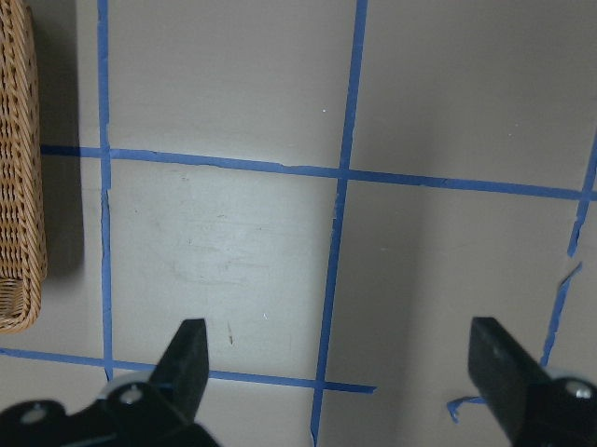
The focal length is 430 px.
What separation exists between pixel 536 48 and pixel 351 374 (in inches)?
14.85

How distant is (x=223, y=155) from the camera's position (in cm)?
43.5

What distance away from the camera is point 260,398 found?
477mm

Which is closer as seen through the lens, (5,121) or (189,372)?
(189,372)

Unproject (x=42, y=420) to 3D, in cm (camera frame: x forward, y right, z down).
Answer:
(8.9, -5.4, 4.1)

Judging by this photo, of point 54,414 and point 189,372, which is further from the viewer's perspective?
point 189,372

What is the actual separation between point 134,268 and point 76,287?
6.8 cm

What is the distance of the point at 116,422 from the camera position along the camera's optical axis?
0.090m

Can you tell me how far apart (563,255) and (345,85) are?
281mm

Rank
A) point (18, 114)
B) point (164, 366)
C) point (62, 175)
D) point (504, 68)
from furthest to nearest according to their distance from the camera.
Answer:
point (62, 175) → point (504, 68) → point (18, 114) → point (164, 366)

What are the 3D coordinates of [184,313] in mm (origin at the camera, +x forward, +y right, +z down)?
(464, -127, 98)

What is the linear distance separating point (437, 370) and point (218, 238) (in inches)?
10.73

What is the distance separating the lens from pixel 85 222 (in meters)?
0.451

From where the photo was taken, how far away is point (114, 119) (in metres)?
0.433

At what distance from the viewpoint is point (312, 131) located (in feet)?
1.405

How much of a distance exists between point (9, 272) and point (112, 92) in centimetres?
21.3

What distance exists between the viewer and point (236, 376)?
0.475 metres

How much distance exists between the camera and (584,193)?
1.405ft

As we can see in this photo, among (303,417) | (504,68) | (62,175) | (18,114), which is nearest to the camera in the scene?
(18,114)

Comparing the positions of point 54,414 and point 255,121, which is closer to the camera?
point 54,414

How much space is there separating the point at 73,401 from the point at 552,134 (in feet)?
1.916

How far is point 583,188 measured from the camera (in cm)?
42.8

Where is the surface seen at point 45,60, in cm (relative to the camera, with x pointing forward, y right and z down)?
(42.6, -25.5, -16.2)
